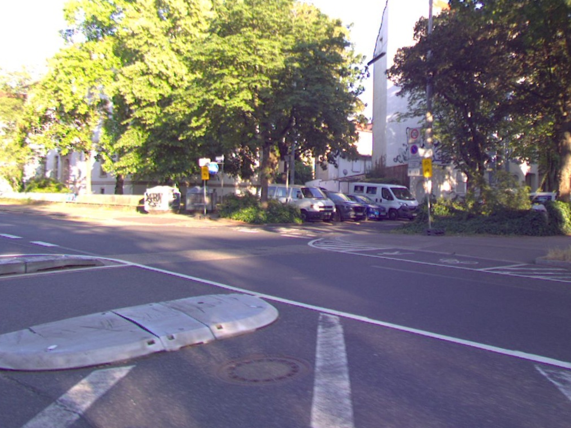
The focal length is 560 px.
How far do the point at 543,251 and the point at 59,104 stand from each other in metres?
42.2

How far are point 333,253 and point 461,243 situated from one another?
14.1 feet

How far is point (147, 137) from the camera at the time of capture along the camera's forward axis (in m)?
37.4

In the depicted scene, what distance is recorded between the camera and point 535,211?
19909mm

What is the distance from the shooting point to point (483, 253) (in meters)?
13.8

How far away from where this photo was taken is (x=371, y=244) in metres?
16.9

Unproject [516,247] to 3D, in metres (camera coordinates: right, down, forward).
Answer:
(6.15, 0.88, 14.46)

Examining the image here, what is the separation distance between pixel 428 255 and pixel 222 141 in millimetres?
23872

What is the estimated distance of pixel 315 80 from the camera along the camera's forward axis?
2636 centimetres

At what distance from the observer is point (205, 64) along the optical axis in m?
26.0

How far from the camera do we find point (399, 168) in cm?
4742

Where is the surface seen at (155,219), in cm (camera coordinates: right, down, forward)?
(-696, 23, 3176)

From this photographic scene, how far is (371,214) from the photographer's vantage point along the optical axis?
3212 cm

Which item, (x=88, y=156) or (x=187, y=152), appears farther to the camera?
(x=88, y=156)

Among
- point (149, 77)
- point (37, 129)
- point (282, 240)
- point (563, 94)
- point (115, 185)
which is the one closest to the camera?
point (282, 240)

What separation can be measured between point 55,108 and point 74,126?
693 centimetres

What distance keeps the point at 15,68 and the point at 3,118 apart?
953 cm

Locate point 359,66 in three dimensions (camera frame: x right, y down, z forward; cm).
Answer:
(771, -1487, 5700)

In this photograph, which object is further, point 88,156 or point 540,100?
point 88,156

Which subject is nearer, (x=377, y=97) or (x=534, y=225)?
(x=534, y=225)

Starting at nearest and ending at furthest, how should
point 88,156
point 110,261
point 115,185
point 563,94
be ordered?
point 110,261, point 563,94, point 115,185, point 88,156

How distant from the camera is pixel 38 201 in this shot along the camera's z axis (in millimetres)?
53679

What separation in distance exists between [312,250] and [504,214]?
31.6 ft
